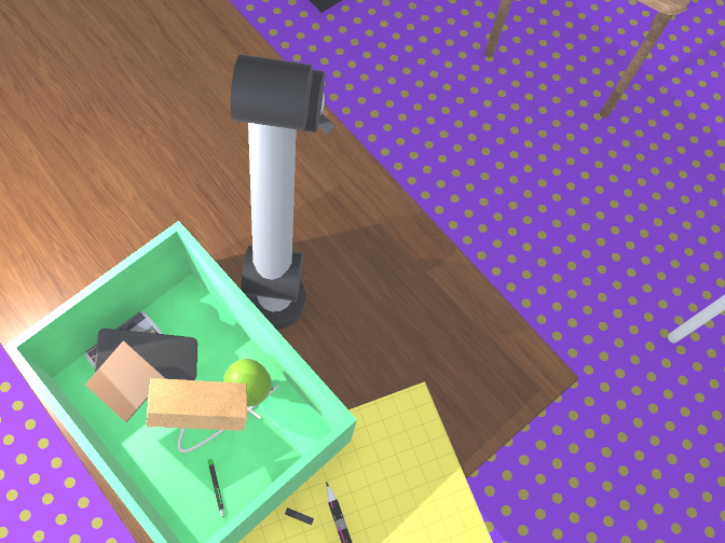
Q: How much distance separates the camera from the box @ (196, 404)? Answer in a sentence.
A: The camera sees the box @ (196, 404) at a depth of 107.5 centimeters.
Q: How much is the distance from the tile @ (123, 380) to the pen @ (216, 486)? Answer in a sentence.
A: A straight line from the tile @ (123, 380) to the pen @ (216, 486) would be 21.6 centimeters long.
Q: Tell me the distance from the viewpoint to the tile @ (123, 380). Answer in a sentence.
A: The depth of the tile @ (123, 380) is 111.4 centimeters.
